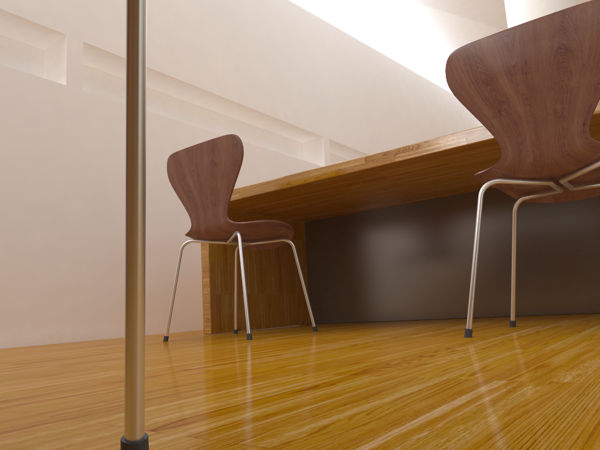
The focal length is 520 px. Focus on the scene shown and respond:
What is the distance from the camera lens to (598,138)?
164cm

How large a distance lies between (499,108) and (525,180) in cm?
18

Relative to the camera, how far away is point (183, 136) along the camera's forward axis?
304 centimetres

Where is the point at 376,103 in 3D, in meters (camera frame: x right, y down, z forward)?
(0.76, -1.21, 5.16)

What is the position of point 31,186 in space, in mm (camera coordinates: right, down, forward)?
(-1179, -171, 2286)

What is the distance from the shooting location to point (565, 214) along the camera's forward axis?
2.10 meters

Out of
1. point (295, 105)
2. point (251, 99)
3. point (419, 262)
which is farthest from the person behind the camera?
point (295, 105)

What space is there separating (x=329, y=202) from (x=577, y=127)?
4.44 ft

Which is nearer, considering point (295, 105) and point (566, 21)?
point (566, 21)

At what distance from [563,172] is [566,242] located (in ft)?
3.39

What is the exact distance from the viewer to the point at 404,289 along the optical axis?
8.16ft

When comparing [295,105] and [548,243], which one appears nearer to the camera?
[548,243]

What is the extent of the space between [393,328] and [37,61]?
2.19m

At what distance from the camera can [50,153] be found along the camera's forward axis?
2373 millimetres

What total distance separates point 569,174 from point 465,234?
117cm

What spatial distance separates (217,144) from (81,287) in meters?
1.10

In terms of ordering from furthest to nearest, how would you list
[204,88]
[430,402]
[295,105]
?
[295,105]
[204,88]
[430,402]

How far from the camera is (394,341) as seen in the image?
3.88 feet

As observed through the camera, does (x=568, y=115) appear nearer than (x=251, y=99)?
Yes

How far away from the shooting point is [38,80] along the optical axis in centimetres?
238

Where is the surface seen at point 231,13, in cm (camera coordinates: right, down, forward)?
(-47, -145, 355)

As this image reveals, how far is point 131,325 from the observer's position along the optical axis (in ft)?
1.04

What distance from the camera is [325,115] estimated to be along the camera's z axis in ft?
14.3
